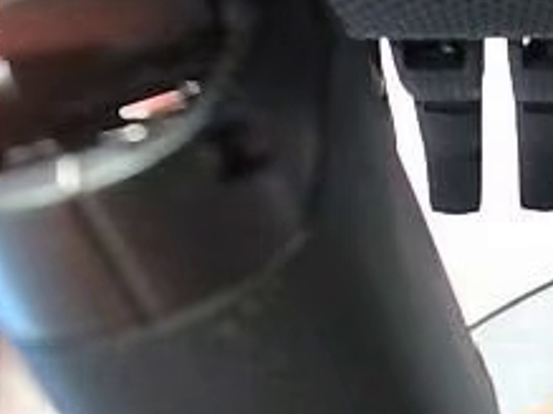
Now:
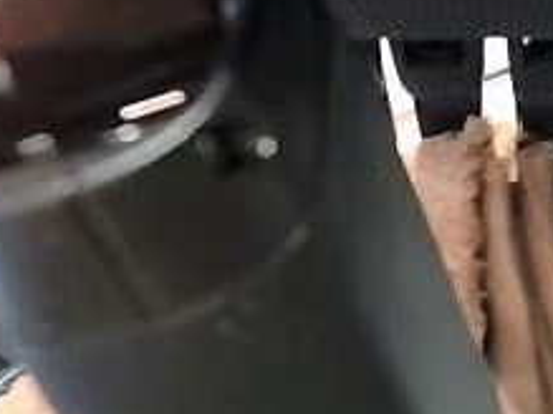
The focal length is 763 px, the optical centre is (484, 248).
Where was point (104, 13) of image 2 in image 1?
on the gripper
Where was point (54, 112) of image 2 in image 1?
on the gripper
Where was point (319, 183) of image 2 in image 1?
on the gripper
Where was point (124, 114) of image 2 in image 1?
on the gripper
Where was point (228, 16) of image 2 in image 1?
on the gripper
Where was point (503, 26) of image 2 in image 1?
on the gripper
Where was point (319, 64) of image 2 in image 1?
on the gripper
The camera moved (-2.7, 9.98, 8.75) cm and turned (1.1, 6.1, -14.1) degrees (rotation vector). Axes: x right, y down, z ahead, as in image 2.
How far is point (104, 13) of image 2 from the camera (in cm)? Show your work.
Match in image 1: it moves with the camera, so can't triangulate
Estimated depth ≈ 5.5 cm
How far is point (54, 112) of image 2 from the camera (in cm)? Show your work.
Match in image 1: it moves with the camera, so can't triangulate
Estimated depth ≈ 5.8 cm
